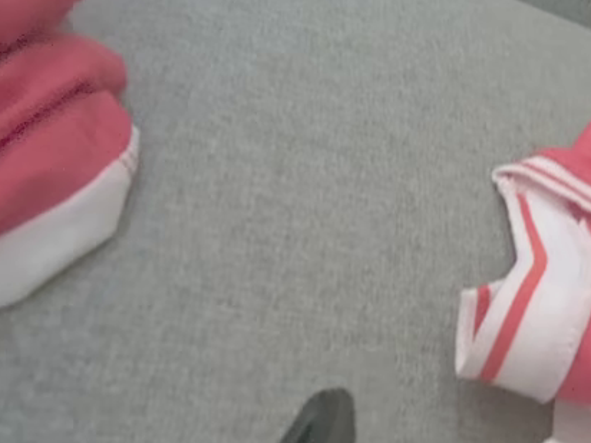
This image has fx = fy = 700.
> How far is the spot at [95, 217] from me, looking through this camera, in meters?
0.173 meters.
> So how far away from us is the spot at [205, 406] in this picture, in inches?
6.0 inches.
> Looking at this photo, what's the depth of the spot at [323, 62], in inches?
10.1 inches.
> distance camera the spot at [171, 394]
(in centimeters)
15.2 centimeters.
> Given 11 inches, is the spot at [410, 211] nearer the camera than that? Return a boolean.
True
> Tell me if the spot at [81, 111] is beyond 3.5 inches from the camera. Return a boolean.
True
